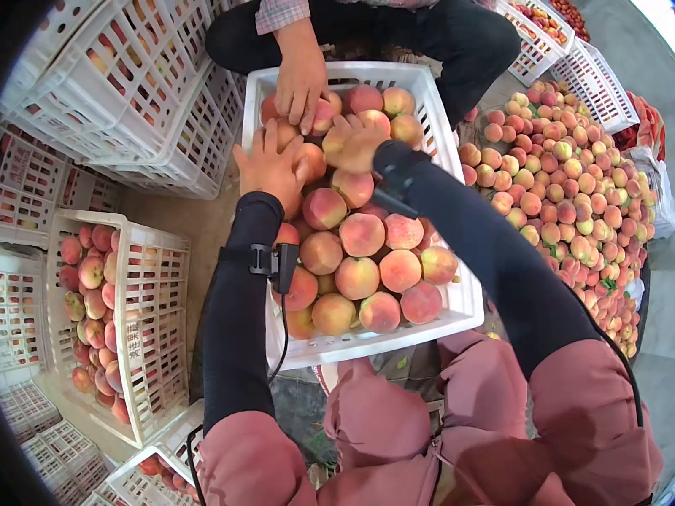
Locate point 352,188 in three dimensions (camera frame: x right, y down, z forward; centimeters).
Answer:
(2.3, -10.1, 39.8)

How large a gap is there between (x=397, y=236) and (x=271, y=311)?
229mm

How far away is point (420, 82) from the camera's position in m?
0.412

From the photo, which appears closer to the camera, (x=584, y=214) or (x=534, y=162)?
(x=584, y=214)

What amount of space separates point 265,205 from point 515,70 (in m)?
1.154

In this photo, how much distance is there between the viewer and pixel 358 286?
1.284 ft

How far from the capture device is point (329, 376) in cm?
58.9

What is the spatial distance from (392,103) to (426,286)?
35.7cm

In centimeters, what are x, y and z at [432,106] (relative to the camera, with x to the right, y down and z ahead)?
(17.0, -27.4, 40.0)

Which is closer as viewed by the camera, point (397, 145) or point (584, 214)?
point (397, 145)

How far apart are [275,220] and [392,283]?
206 millimetres

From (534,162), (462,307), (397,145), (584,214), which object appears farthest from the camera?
(534,162)

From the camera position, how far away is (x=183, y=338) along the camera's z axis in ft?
2.014

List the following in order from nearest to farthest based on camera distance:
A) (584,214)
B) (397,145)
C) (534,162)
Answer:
(397,145) < (584,214) < (534,162)

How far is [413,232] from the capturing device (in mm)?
400

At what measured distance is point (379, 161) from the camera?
0.291 metres

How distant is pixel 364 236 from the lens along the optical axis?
387 mm

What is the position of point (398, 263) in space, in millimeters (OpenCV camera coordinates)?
(93, 17, 393)

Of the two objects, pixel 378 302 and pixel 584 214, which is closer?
pixel 378 302

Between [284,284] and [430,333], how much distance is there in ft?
0.757

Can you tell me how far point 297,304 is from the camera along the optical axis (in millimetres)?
389

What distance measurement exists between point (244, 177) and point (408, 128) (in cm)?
30.7

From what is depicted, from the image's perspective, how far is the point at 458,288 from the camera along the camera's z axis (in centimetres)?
43.6
